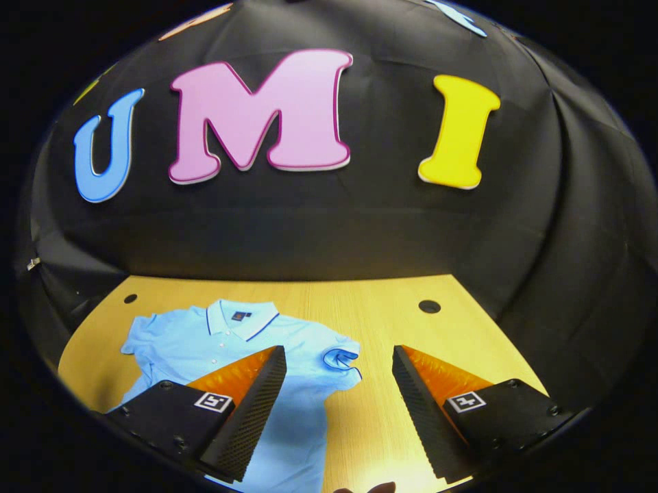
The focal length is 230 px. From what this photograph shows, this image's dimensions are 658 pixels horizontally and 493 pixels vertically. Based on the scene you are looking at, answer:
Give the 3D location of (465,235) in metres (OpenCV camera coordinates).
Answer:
(0.349, -0.033, 0.484)

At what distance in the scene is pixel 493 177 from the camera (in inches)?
15.14

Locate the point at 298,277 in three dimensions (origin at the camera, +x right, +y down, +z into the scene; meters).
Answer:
(-0.080, 0.092, 0.566)

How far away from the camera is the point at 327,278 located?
56.7 cm

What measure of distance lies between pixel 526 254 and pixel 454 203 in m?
0.376

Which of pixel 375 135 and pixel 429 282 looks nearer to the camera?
pixel 375 135

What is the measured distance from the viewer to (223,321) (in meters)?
0.411

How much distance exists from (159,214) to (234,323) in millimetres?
370

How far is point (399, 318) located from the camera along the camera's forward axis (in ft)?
1.348

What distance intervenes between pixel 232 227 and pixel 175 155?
0.245 meters

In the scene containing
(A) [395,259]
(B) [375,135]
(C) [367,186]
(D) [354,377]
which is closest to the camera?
(D) [354,377]

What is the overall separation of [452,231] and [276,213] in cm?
41.9

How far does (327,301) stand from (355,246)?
0.519 feet

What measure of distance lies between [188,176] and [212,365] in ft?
1.404

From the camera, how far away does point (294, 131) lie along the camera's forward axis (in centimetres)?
35.4

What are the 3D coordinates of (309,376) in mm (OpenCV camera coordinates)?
(-33, 232, 288)

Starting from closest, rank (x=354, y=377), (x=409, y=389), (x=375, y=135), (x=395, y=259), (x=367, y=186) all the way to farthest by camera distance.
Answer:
(x=409, y=389) < (x=354, y=377) < (x=375, y=135) < (x=367, y=186) < (x=395, y=259)

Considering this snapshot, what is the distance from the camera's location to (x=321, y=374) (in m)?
0.293

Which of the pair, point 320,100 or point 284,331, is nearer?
point 320,100

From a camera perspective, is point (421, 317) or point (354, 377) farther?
point (421, 317)

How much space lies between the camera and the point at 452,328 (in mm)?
357

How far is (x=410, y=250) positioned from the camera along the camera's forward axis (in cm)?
51.6

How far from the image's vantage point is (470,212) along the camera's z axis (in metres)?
0.447
